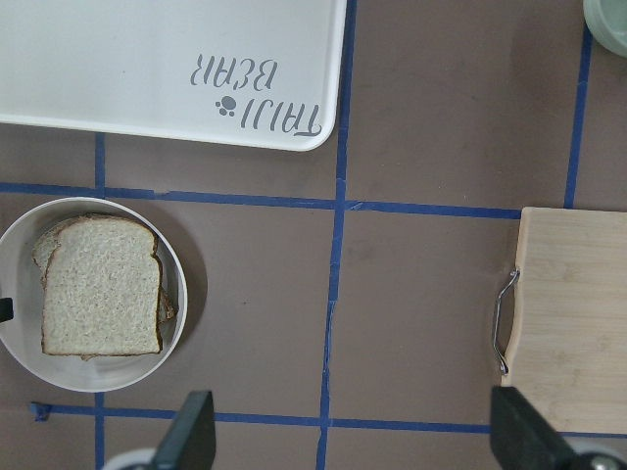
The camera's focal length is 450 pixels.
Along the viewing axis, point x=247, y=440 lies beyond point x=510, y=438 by 36.9 centimeters.
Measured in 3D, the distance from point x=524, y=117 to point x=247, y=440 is 45.2 centimeters.
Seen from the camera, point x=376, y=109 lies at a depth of 45.6 centimeters.
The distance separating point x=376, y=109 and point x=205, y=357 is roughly 31.8 centimeters.
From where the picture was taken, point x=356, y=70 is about 45.1 centimeters away.
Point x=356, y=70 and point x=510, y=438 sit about 38.9 centimeters from each other.
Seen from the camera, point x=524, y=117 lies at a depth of 45.9 centimeters.
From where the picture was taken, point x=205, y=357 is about 48.8 centimeters away.
